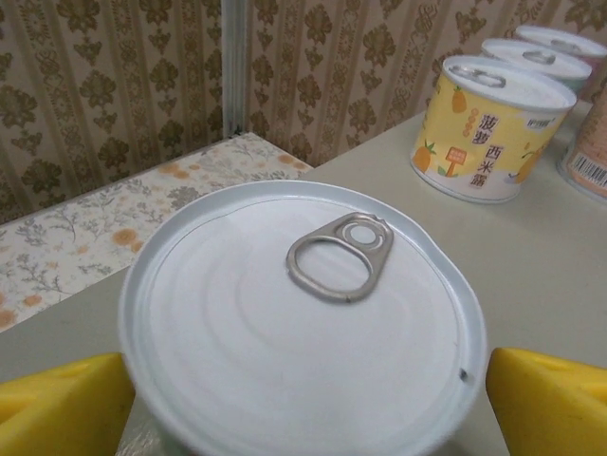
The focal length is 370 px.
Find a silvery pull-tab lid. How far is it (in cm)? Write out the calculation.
Position in the image: (361, 233)
Edge pixels: (301, 237), (382, 270)
Size in pixels = √((382 − 301)² + (270 − 237)²) = 87 px
Actual size ≈ 3.4 cm
Depth = focal length × actual size / size in pixels = 370 × 3.4 / 87 = 14.5 cm
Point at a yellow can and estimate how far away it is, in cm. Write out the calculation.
Position in the image: (494, 114)
Edge pixels: (427, 110), (542, 151)
Size in pixels = √((542 − 427)² + (151 − 110)²) = 122 px
Actual size ≈ 6.8 cm
Depth = focal length × actual size / size in pixels = 370 × 6.8 / 122 = 20.6 cm
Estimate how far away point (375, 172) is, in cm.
23.4
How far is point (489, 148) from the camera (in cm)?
20.2
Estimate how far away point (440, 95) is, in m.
0.21
